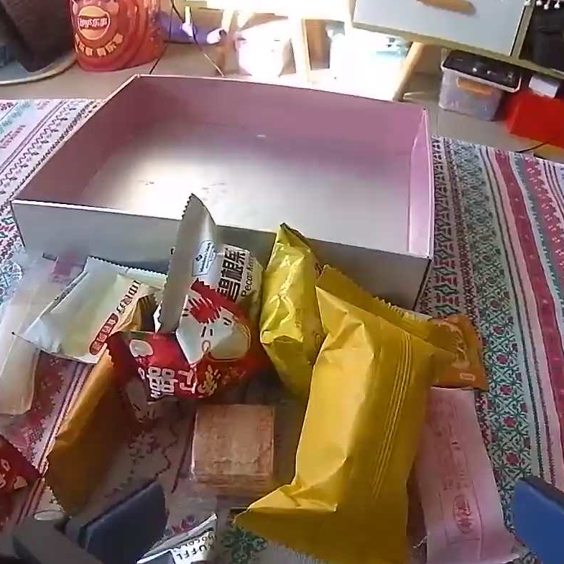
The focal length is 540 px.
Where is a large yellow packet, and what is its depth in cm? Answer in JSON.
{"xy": [357, 430], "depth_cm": 18.4}
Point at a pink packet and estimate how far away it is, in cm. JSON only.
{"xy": [461, 481], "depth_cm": 20.9}
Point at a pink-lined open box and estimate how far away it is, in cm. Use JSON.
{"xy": [271, 172], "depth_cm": 37.9}
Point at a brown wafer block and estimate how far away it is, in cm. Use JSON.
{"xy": [233, 448], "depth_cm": 21.4}
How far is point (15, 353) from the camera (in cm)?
23.6
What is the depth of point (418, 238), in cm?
30.8
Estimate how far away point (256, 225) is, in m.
0.340
